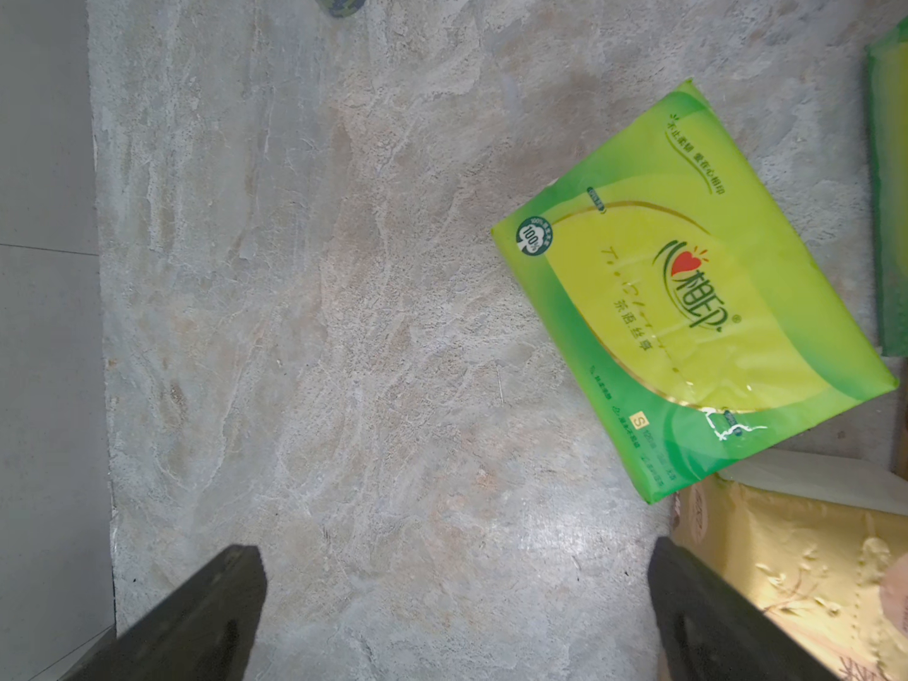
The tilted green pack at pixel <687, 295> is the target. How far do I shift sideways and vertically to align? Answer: Right: 8.6 centimetres / up: 2.3 centimetres.
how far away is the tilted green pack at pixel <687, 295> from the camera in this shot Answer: 16.1 centimetres.
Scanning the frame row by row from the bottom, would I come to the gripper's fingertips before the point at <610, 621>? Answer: No.
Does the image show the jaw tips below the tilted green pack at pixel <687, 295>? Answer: Yes.
